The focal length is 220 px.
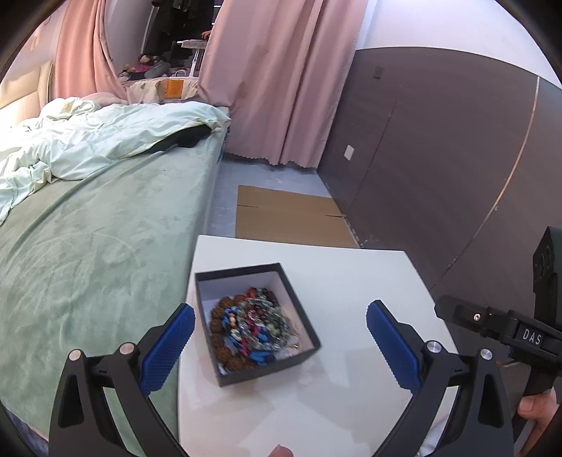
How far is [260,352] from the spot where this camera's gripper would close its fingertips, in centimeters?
11.1

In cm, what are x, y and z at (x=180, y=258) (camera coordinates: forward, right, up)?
(31.4, -15.8, -2.9)

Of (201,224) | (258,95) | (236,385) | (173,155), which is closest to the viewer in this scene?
(236,385)

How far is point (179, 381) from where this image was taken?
0.582ft

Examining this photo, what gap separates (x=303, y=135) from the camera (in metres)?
1.567

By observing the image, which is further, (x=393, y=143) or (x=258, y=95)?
(x=258, y=95)

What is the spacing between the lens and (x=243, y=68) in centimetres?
112.1

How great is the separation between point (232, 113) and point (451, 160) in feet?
4.762

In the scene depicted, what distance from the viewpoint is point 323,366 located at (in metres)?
0.234

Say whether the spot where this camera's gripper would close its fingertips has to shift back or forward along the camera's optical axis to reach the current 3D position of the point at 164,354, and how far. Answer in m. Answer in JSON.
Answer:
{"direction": "back", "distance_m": 0.059}

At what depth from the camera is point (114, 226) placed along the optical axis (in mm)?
311

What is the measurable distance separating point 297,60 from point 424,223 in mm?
1316

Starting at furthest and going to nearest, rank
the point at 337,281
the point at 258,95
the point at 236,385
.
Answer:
the point at 258,95, the point at 337,281, the point at 236,385

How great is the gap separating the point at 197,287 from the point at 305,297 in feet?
0.530

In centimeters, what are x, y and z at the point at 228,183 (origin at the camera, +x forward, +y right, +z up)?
(140.5, -36.1, 39.0)

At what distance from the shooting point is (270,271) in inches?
10.59

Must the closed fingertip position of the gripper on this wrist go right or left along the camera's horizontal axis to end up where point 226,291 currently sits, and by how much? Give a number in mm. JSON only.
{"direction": "left", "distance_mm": 68}

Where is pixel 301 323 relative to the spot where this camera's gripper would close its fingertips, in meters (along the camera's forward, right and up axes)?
(0.094, 0.022, -0.056)

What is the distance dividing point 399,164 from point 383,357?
944 mm

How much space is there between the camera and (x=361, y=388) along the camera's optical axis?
0.215 metres

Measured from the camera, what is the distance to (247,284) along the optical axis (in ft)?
0.877

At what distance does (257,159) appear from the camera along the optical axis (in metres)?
1.827

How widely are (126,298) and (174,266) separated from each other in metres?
0.093

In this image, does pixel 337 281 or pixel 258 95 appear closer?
pixel 337 281

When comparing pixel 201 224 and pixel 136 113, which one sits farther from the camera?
pixel 136 113

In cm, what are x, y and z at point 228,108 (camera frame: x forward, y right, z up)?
(133.7, -38.7, 96.9)

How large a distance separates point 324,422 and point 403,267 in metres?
0.356
